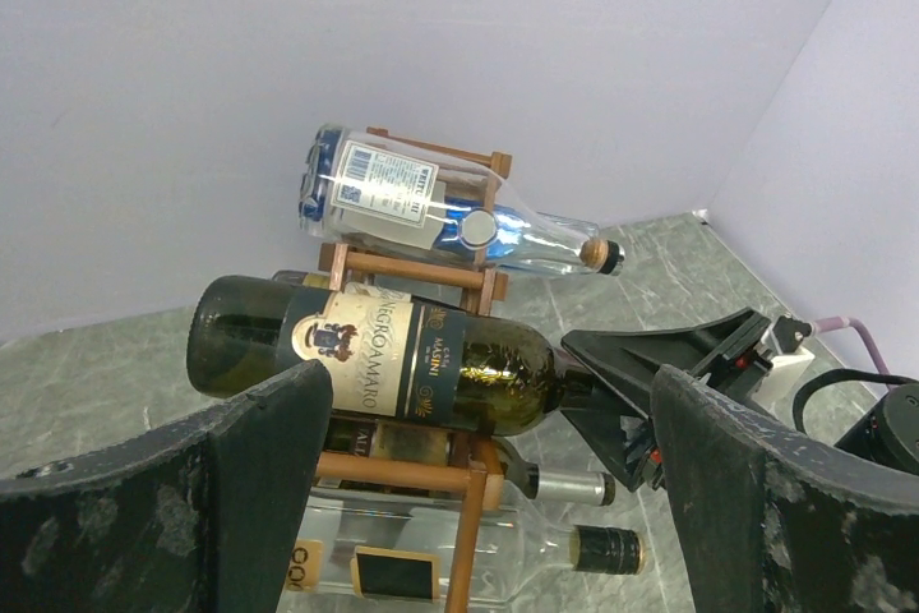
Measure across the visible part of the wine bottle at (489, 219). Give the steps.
Real span ≈ 25.9 cm
Edges: (303, 175), (623, 252)
Span in pixels = √((623 - 303)² + (252 - 175)²) = 329 px
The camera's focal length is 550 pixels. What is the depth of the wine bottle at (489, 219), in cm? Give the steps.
Distance = focal length · real span / span in pixels = 550 · 25.9 / 329 = 43.3 cm
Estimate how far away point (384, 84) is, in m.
0.536
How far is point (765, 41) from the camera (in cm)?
73.7
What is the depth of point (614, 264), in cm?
46.9
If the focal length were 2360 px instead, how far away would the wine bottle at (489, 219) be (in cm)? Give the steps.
Distance = focal length · real span / span in pixels = 2360 · 25.9 / 329 = 185.8 cm
